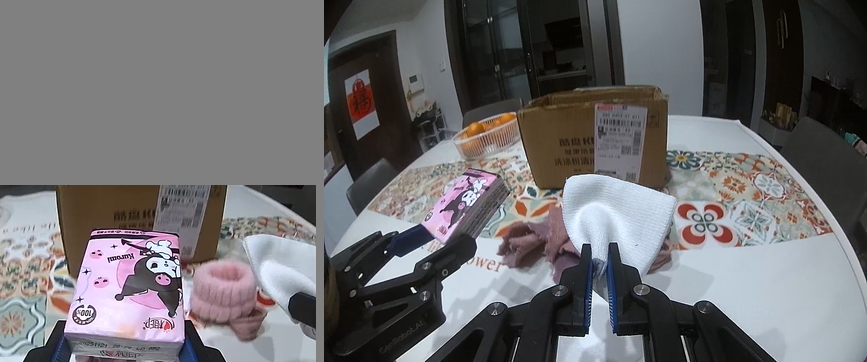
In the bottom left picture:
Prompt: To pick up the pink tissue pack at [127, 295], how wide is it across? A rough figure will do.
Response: roughly 5 cm

